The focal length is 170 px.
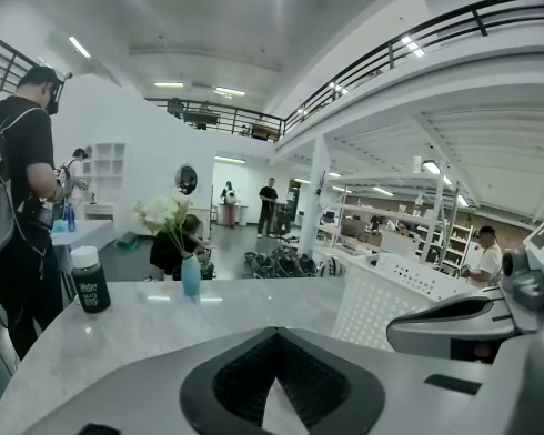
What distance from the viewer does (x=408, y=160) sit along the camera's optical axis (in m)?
3.167

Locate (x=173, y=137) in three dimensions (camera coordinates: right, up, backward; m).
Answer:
(-1.890, 1.626, -2.951)

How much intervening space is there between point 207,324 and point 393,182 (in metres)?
2.393

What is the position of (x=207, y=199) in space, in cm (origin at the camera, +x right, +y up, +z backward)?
(-130.0, 39.1, -329.0)

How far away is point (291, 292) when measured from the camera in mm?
544

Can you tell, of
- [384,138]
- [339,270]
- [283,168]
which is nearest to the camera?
[339,270]

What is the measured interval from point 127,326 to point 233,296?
299 millimetres

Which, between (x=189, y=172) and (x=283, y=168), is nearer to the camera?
(x=189, y=172)

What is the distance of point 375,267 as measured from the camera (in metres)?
0.389

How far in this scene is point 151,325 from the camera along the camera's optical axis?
284 millimetres

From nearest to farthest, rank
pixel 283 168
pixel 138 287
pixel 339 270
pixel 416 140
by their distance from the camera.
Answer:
pixel 138 287
pixel 339 270
pixel 416 140
pixel 283 168

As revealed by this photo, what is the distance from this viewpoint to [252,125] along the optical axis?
15.636 feet

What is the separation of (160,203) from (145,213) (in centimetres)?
4.2

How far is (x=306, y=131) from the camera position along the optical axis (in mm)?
3355

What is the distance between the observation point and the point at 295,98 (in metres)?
4.126

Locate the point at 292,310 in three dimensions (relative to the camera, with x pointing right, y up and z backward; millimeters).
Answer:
(61, -270, -440)

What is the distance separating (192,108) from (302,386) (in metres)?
5.562

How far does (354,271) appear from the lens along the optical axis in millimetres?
287

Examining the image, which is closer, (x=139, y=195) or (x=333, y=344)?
(x=333, y=344)

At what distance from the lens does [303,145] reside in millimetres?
3655

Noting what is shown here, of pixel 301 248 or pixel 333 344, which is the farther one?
pixel 301 248

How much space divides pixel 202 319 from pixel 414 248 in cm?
190.5

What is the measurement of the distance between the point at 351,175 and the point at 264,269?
5.903 ft
